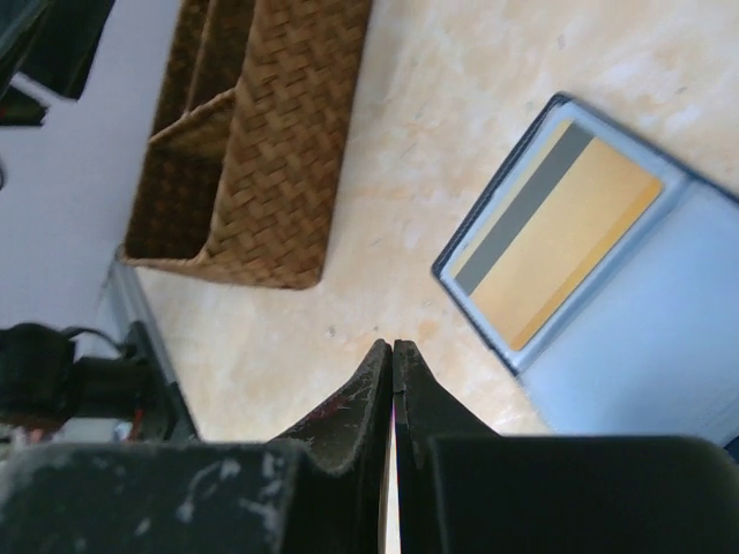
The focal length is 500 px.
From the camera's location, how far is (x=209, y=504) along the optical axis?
1.24 inches

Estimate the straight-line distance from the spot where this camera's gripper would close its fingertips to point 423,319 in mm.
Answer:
111

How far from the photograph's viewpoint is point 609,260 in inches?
6.85

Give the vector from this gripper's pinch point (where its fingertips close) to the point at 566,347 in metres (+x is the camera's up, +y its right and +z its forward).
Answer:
(-0.005, 0.065, 0.031)

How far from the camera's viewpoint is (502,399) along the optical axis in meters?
0.21

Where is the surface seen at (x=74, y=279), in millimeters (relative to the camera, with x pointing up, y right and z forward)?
(-5, -438, 776)

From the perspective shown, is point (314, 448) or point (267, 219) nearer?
point (314, 448)

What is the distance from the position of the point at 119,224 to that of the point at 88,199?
0.06 metres

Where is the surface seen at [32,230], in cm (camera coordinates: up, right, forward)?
(6.4, -46.1, 72.0)

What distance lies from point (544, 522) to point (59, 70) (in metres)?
0.34

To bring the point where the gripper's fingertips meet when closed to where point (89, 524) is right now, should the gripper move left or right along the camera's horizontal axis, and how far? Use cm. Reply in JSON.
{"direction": "left", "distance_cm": 2.5}

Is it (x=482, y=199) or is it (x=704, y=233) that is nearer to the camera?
(x=704, y=233)

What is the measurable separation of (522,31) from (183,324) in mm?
421

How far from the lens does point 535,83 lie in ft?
0.76

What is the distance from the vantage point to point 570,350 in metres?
0.18

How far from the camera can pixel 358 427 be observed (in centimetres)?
8.2

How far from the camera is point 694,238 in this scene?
151 mm

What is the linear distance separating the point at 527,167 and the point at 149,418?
0.46 m

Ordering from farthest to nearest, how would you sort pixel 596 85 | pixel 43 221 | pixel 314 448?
pixel 43 221 → pixel 596 85 → pixel 314 448

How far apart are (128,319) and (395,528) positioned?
0.68 meters

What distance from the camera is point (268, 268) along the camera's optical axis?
1.040ft

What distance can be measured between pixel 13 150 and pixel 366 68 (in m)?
0.55

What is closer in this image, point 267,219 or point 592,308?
point 592,308

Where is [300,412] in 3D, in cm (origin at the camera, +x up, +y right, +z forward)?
(-8.8, -4.4, 32.8)

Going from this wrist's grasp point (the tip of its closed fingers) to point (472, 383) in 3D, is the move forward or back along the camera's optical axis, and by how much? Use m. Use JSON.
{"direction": "forward", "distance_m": 0.077}

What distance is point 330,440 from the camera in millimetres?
77

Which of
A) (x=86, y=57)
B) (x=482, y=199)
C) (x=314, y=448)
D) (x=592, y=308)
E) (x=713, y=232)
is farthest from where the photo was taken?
(x=86, y=57)
